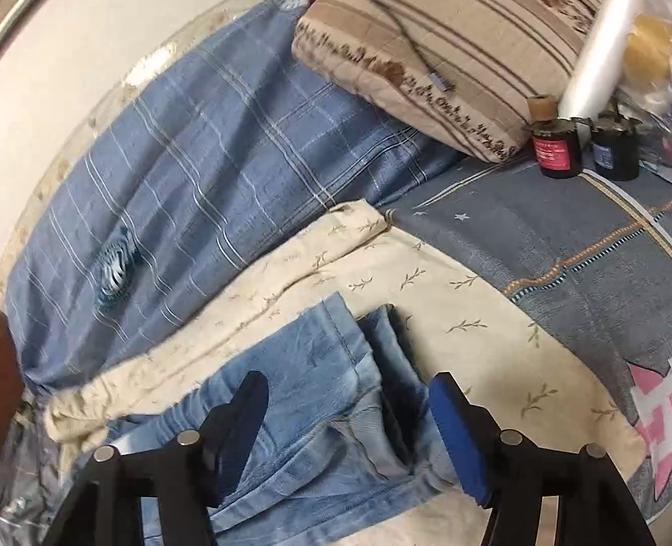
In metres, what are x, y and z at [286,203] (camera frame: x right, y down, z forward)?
(-0.071, -0.099, 0.433)

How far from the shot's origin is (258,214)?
1.419 ft

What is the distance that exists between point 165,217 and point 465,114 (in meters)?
0.472

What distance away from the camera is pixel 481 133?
0.289 m

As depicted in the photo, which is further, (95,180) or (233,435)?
(95,180)

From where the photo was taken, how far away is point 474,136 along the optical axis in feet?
0.970

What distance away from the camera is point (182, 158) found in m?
0.458

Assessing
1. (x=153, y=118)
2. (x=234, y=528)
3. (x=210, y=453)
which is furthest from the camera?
(x=153, y=118)

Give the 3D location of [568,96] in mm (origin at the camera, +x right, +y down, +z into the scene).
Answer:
(239, -191, 217)

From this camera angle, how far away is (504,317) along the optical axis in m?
0.188

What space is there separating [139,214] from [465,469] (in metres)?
0.580

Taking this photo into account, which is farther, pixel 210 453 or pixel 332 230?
pixel 332 230

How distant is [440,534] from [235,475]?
0.123m

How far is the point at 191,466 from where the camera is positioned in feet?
0.201

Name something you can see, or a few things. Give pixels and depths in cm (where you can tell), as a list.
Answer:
- blue plaid cover (197,198): 45.4 cm
- jeans (299,390)
- striped pillow (442,37): 24.4 cm
- cream floral blanket (467,298): 21.8 cm

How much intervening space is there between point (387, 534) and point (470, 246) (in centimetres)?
22.6

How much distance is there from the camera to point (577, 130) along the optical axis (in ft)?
0.737

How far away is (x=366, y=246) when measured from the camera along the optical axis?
341 mm
